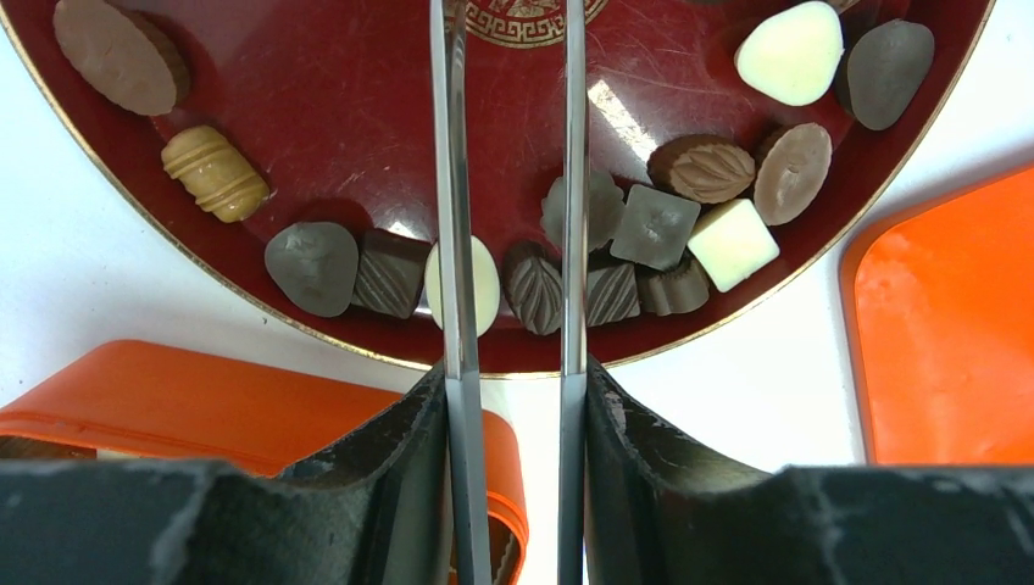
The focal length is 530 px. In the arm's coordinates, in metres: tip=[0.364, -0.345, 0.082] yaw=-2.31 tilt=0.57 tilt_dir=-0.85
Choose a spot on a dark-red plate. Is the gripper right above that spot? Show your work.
Dark-red plate: pixel (310, 70)
Spot straight below the gripper: (509, 300)
Error right in the picture ~ -0.065 m
Error up in the picture ~ 0.082 m
Picture right, in the arm's axes = (cos(yaw), sin(yaw)) = (cos(-2.31), sin(-2.31)) = (-0.674, -0.739)
Picture up, in the arm's axes = (-sin(yaw), cos(yaw)) = (0.739, -0.674)
Move = error right * picture right + error up * picture up = -0.065 * (-0.674, -0.739) + 0.082 * (0.739, -0.674) = (0.104, -0.007) m
Target = tip + move = (0.364, -0.345) + (0.104, -0.007) = (0.468, -0.352) m
Length of the move = sqrt(0.104**2 + (-0.007)**2) = 0.104 m
Lined up (within 0.02 m)? 0.104 >= 0.02, so no
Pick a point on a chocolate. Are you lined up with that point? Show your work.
Chocolate: pixel (795, 157)
Spot straight below the gripper: (509, 300)
Error right in the picture ~ 0.102 m
Error up in the picture ~ 0.051 m
Picture right, in the arm's axes = (cos(yaw), sin(yaw)) = (cos(-2.31), sin(-2.31)) = (-0.674, -0.739)
Picture up, in the arm's axes = (-sin(yaw), cos(yaw)) = (0.739, -0.674)
Move = error right * picture right + error up * picture up = 0.102 * (-0.674, -0.739) + 0.051 * (0.739, -0.674) = (-0.031, -0.110) m
Target = tip + move = (0.364, -0.345) + (-0.031, -0.110) = (0.333, -0.455) m
Length of the move = sqrt((-0.031)**2 + (-0.110)**2) = 0.114 m
Lined up (within 0.02 m)? 0.114 >= 0.02, so no
